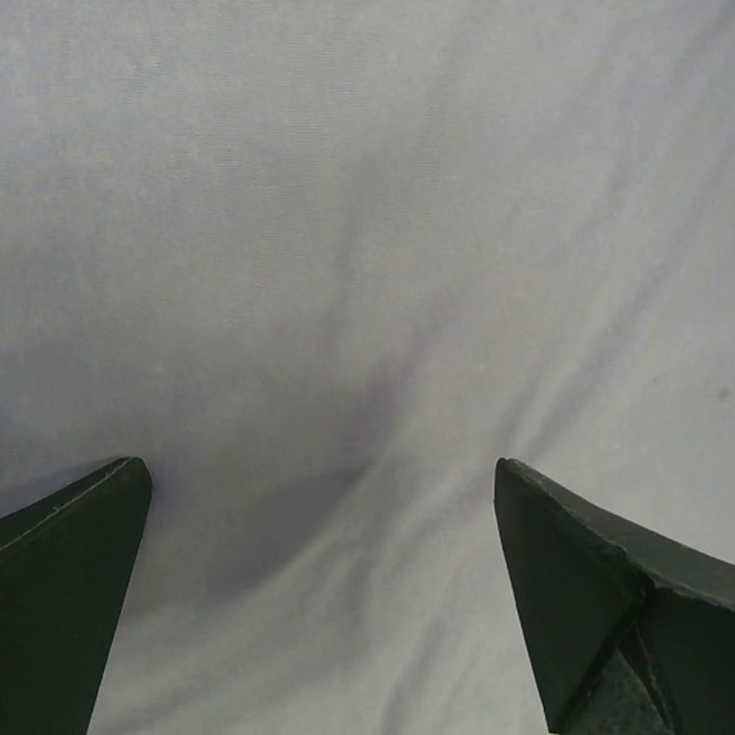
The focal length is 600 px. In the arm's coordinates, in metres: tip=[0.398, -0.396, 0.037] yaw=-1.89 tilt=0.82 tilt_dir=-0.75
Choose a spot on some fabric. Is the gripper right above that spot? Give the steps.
Fabric: at (322, 259)
Where the gripper would land: (288, 450)
Offset right in the image ≈ 0.010 m
Offset up in the image ≈ 0.054 m
Image right, in the arm's axes = (cos(yaw), sin(yaw)) = (cos(-1.89), sin(-1.89)) = (-0.314, -0.949)
Image up, in the arm's axes = (-sin(yaw), cos(yaw)) = (0.949, -0.314)
Move = offset right × image right + offset up × image up = 0.010 × (-0.314, -0.949) + 0.054 × (0.949, -0.314) = (0.048, -0.026) m
Target = tip + move = (0.398, -0.396) + (0.048, -0.026) = (0.446, -0.422) m
Length of the move = √(0.048² + (-0.026)²) = 0.055 m
Lined up (within 0.02 m)? 0.055 ≥ 0.02, so no
